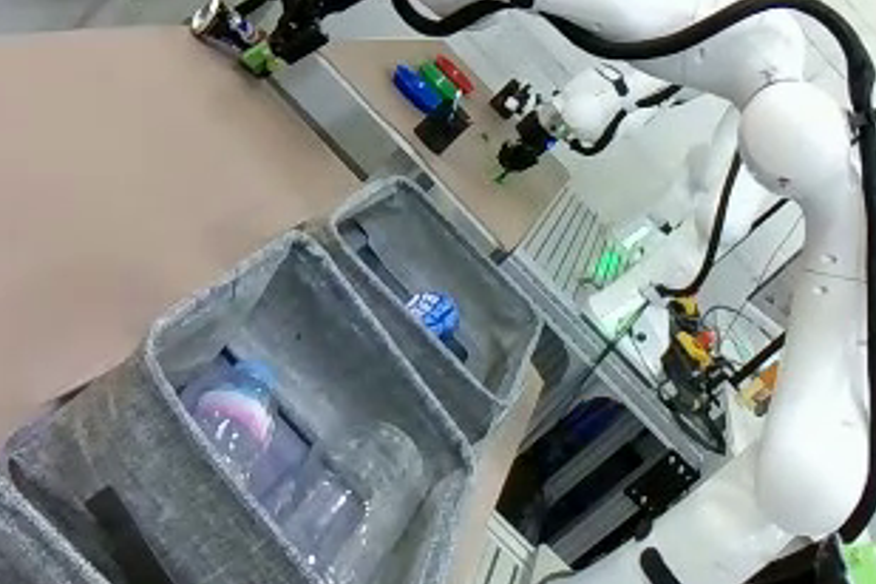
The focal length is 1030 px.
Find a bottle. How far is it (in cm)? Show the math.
Position in the image: (233, 409)
Edge pixels: (212, 382), (270, 440)
Span in pixels = sqrt((270 - 212)**2 + (440 - 382)**2) = 82 px
Physical span ~ 5.6 cm
Distance = focal length * physical span / span in pixels = 1030 * 5.6 / 82 = 70.3 cm
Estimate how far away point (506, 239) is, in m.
2.09
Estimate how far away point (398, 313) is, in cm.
82.8
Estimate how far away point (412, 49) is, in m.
2.60
